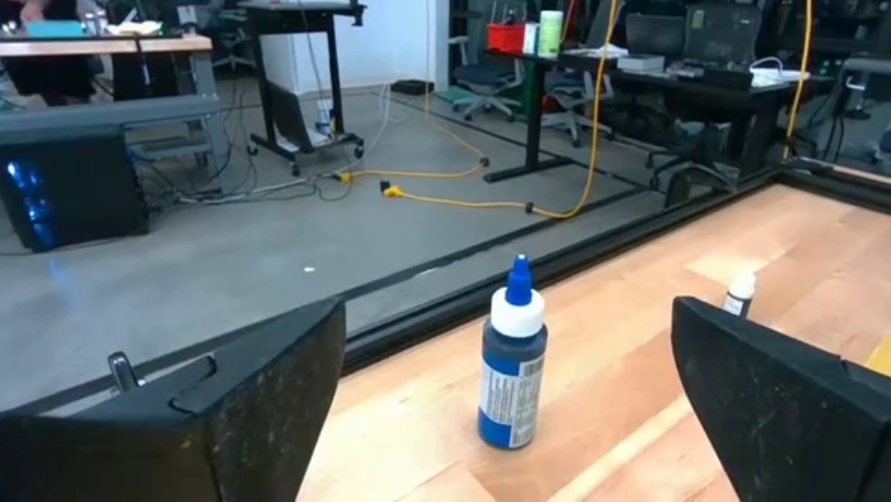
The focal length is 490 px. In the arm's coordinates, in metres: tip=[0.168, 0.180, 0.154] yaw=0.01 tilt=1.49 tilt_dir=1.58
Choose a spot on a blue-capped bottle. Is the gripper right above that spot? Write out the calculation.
Blue-capped bottle: at (511, 355)
Spot straight below the gripper: below the picture
Gap right in the picture ≈ 0.016 m
Gap up in the picture ≈ 0.107 m
Picture right, in the arm's axes = (cos(yaw), sin(yaw)) = (cos(0.01), sin(0.01)) = (1.000, 0.010)
Picture up, in the arm's axes = (-sin(yaw), cos(yaw)) = (-0.010, 1.000)
Move = gap right * picture right + gap up * picture up = 0.016 * (1.000, 0.010) + 0.107 * (-0.010, 1.000) = (0.015, 0.107) m
New position = tip + move = (0.168, 0.180) + (0.015, 0.107) = (0.183, 0.287) m
Distance to move = sqrt(0.015^2 + 0.107^2) = 0.108 m
Lined up (within 0.02 m)? 0.108 >= 0.02, so no
